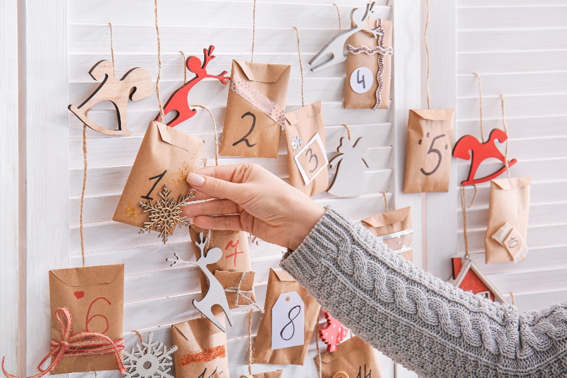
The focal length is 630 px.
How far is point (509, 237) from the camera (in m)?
1.042
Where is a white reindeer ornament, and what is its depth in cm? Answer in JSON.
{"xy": [212, 281], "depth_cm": 82.6}
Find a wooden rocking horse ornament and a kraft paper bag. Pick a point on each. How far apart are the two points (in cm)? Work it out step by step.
Wooden rocking horse ornament: at (114, 94), depth ~ 77.1 cm
Kraft paper bag: at (88, 310), depth ~ 77.5 cm
Difference in the image plane ~ 26.8 cm
Depth difference = 77.5 - 77.1 = 0.4 cm
Straight-line distance = sqrt(difference in the image plane**2 + depth difference**2) = sqrt(26.8**2 + 0.4**2) = 26.8 cm
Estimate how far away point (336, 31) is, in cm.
91.4
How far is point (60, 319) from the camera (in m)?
0.766
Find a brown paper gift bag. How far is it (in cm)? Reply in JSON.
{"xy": [157, 170], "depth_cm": 76.3}
